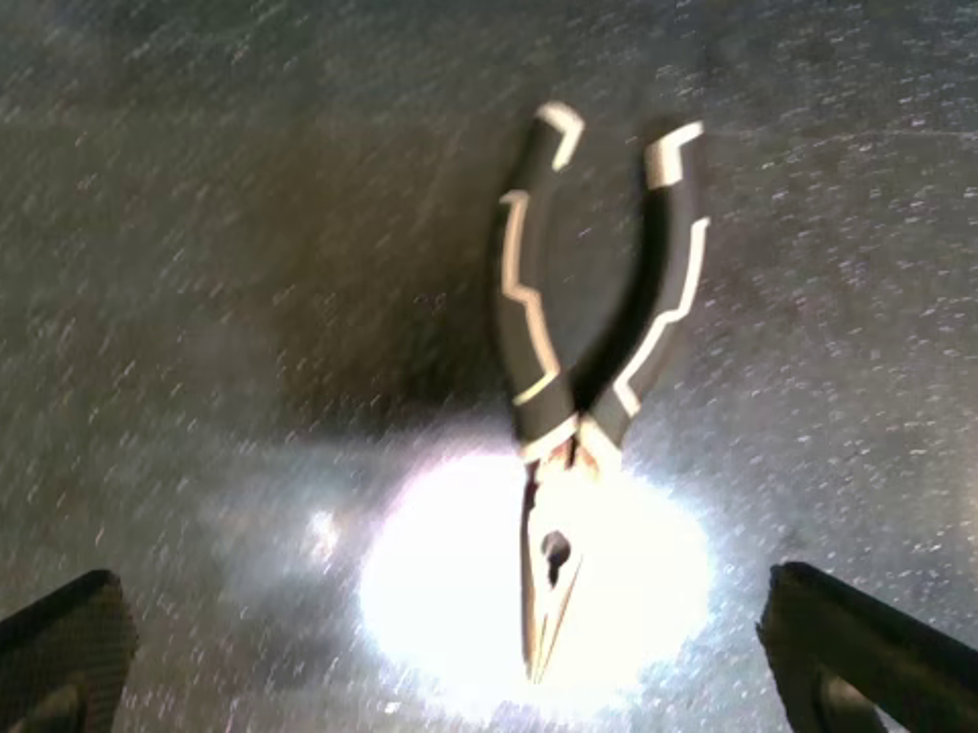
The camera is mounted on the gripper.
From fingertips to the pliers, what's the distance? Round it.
11 cm
